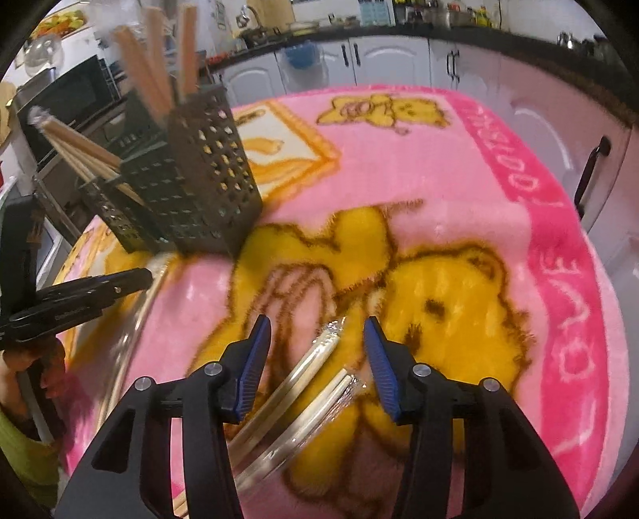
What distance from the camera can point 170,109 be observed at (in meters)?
0.100

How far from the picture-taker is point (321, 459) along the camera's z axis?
0.294 ft

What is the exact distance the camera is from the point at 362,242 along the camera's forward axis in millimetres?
162

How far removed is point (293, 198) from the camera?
0.719ft

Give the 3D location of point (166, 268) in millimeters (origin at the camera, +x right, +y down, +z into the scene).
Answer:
(-141, 6, 199)

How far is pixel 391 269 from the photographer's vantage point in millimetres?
155

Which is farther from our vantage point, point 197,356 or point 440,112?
point 440,112

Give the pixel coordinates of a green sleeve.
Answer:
(24, 439)

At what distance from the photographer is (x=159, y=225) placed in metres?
0.180

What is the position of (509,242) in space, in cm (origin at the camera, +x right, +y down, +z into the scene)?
(13.9, -1.4, 13.7)

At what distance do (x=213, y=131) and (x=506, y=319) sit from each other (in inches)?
8.85

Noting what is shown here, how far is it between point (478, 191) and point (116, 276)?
0.329 m

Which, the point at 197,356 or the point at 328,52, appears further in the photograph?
the point at 328,52

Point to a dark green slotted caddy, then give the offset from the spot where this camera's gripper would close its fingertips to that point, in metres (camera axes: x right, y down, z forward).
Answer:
[208, 192], offset (-0.074, -0.083, 0.018)

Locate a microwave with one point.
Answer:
[72,100]

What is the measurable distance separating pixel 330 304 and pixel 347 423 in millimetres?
72

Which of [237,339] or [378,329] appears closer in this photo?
[378,329]

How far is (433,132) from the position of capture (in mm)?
264

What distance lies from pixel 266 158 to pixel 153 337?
0.237 metres

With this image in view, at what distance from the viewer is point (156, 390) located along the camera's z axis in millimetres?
62
